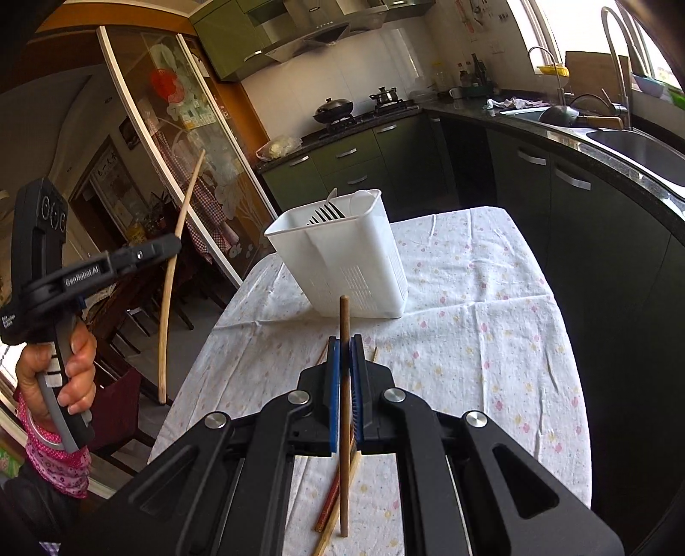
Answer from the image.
The range from the camera to pixel [225, 136] is 58.9 in.
Looking through the camera, pixel [482, 239] is about 15.3 in away.
Measured from the camera, pixel [419, 312] is 13.2 in away.
From the look of it, pixel [119, 333] is 81.6 in from the camera.
